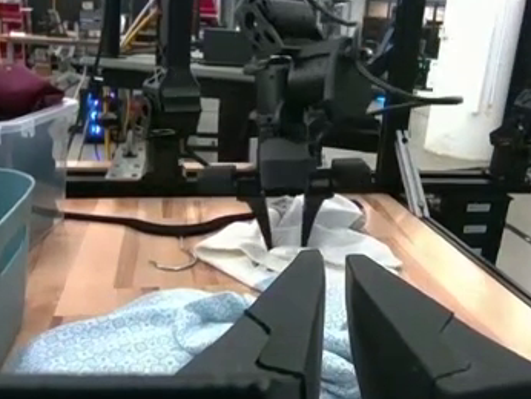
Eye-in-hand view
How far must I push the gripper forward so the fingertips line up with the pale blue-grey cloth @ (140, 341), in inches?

Looks like 6.5 inches.

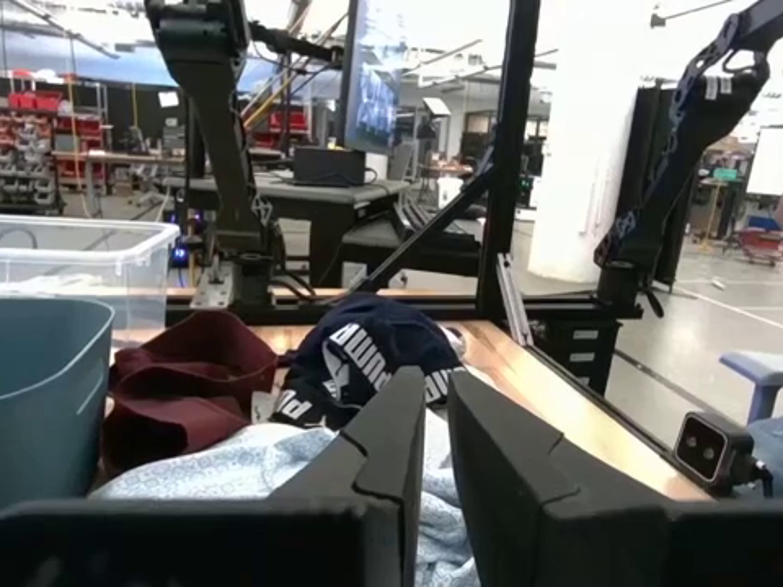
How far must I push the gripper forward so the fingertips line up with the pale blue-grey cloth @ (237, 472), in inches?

Looks like 6.9 inches.

